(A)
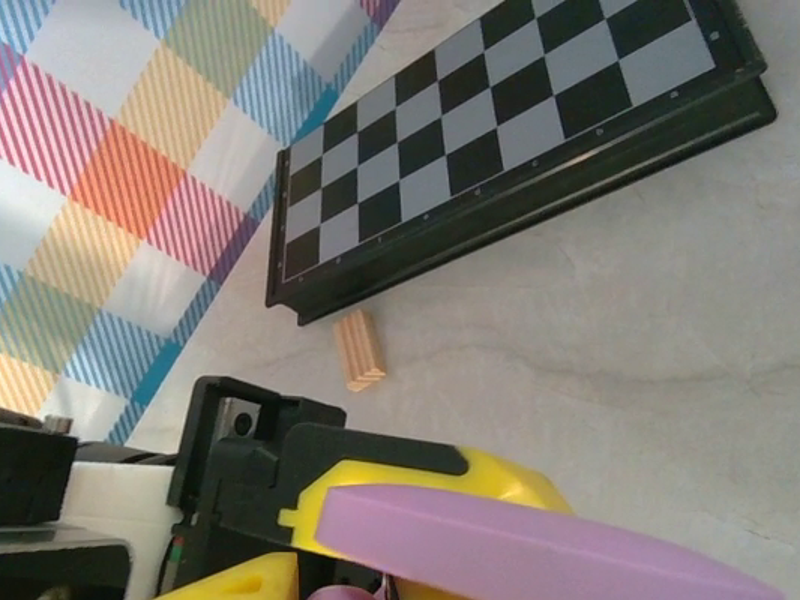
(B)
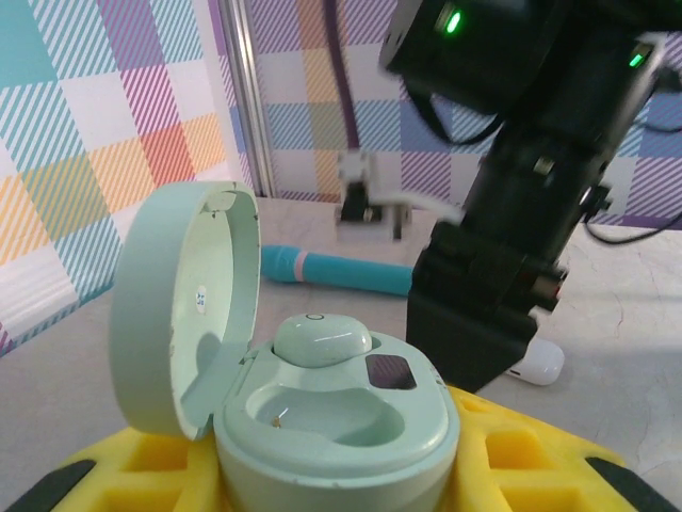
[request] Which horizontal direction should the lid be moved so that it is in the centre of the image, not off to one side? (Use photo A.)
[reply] left
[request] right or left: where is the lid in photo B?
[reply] left
